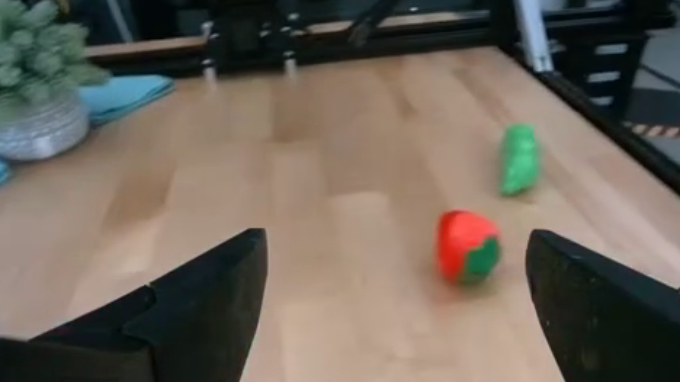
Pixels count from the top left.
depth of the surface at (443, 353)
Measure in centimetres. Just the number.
27.5

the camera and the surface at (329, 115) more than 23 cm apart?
Yes

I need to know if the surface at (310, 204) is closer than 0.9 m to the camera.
Yes

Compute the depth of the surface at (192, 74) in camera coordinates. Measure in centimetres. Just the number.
63.5

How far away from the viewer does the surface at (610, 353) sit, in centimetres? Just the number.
7.5

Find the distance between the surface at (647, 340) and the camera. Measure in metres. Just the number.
0.067

